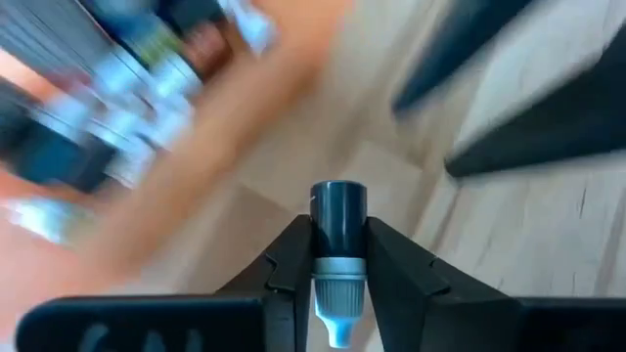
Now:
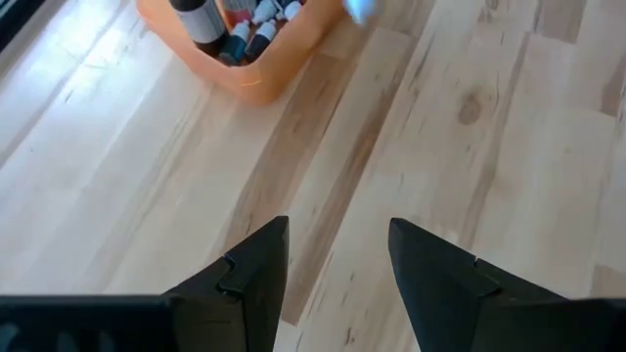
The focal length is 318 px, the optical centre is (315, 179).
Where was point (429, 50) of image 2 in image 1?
[461, 205]
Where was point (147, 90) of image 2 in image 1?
out of view
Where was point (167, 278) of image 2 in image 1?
out of view
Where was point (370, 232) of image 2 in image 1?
out of view
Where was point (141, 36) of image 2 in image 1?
out of view
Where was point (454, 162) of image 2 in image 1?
out of view
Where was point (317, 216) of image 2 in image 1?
out of view
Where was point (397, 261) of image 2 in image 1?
on the gripper
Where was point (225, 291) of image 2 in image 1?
on the gripper
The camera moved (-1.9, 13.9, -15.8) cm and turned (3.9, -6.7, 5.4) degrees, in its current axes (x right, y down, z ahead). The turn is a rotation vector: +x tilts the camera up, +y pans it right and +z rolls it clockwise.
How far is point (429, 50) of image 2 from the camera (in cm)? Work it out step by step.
Match in image 1: (461, 205)
Lens distortion: small
With the camera's turn undone = (461, 205) rotated by (-3.9, 6.7, -5.4) degrees = (513, 213)
Disparity in y = 213 - 50 = 163 px
Pixels from centre = 213 - 179 = 34 px
Depth = (focal length · move down - pixels from centre · move ahead) / disparity = (318 · 13.9 - 34 · (-15.8)) / 163 = (4420.2 - (-537.2)) / 163 = 4957.4 / 163 = 30.4 cm
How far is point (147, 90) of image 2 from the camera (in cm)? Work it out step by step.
Match in image 1: out of view, so can't triangulate
Estimated depth ≈ 31.1 cm
